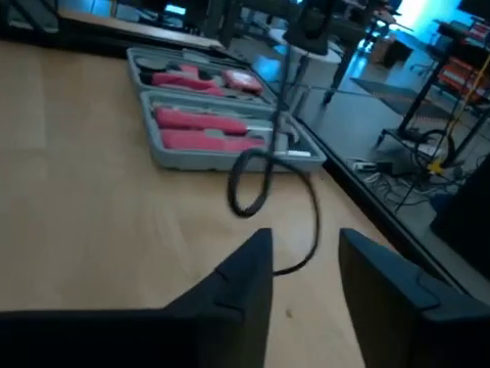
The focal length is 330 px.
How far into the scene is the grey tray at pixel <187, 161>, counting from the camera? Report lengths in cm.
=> Somewhere near 31.6 cm.
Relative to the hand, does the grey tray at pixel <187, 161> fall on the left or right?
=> From what I can see, left.
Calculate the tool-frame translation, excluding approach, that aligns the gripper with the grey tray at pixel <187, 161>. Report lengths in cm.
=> Go 9.5 cm left and 3.4 cm down.
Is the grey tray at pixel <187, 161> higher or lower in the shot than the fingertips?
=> The grey tray at pixel <187, 161> is higher in the shot.
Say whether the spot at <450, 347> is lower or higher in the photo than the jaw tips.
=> In the photo, the spot at <450, 347> appears lower than the jaw tips.
